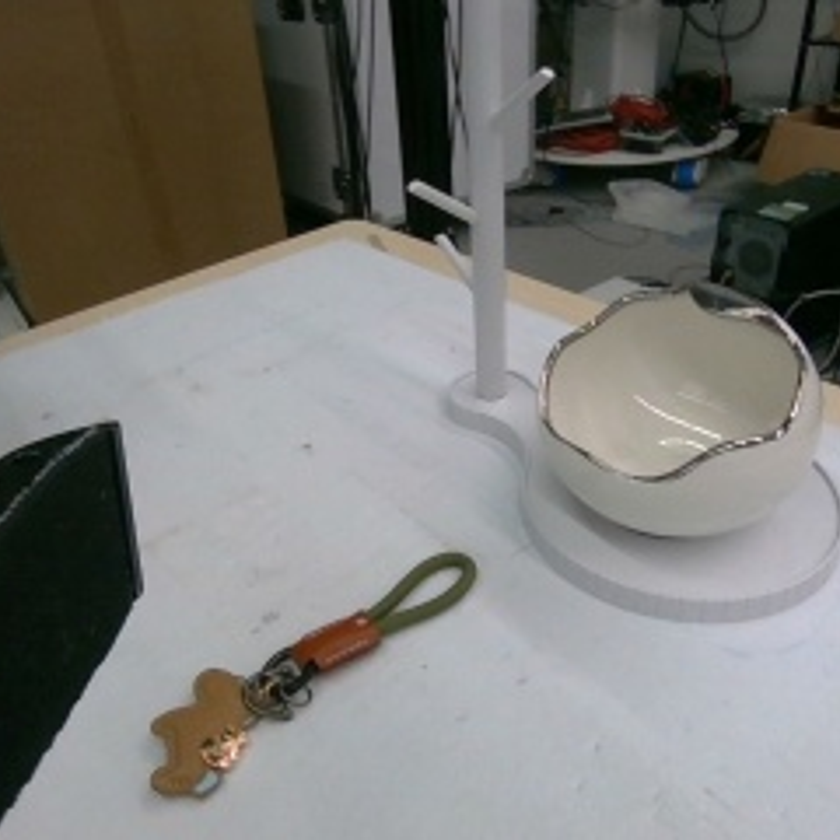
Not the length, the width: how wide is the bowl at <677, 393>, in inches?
5.0 inches
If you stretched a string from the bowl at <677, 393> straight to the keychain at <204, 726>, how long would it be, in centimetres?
29.2 centimetres
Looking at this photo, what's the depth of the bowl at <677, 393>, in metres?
0.420 metres
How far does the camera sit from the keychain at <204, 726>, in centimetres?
32.0 centimetres
